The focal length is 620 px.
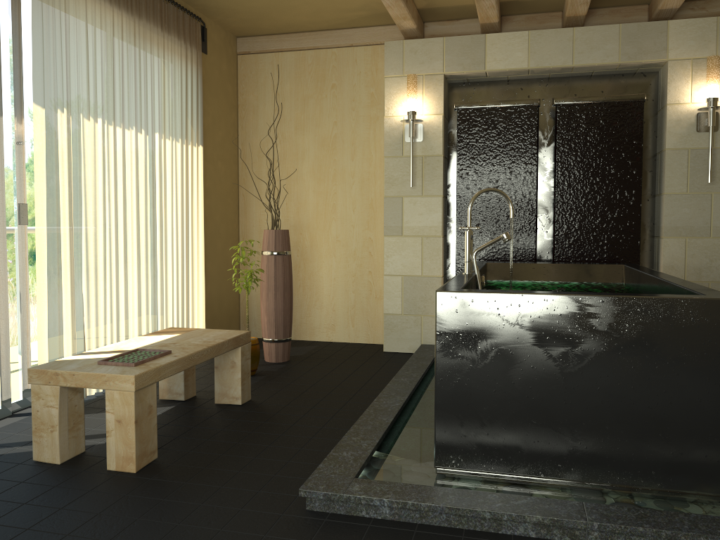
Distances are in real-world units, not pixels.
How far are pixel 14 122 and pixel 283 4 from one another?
2193 millimetres

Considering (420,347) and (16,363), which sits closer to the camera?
(16,363)

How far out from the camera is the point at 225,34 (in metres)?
5.27

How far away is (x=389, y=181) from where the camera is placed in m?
4.87

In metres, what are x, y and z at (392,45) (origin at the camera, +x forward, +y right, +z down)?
(4.81, 0.25, -1.66)

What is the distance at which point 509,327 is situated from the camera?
236 cm

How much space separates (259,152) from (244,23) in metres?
1.06

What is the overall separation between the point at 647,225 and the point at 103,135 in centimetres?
386

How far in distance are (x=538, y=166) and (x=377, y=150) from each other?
1320 mm

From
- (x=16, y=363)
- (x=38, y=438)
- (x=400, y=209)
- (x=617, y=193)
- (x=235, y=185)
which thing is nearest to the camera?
(x=38, y=438)

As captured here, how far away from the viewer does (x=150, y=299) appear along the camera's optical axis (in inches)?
164

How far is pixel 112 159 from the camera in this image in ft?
12.3

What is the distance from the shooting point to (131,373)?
255 cm

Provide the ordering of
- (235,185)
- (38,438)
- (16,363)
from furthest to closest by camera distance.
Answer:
1. (235,185)
2. (16,363)
3. (38,438)

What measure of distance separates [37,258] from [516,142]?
10.8 ft

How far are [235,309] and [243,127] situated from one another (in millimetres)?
1607

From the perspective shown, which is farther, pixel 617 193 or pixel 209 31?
pixel 209 31

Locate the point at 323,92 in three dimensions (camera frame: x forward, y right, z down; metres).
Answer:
(5.31, -0.31, -1.43)

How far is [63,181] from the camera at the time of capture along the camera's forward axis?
3.38m

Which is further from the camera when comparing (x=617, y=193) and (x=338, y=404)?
(x=617, y=193)

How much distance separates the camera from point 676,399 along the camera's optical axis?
223 cm

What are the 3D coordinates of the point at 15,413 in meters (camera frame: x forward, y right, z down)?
(3.33, -1.84, 0.82)

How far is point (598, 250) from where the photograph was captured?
4532 millimetres
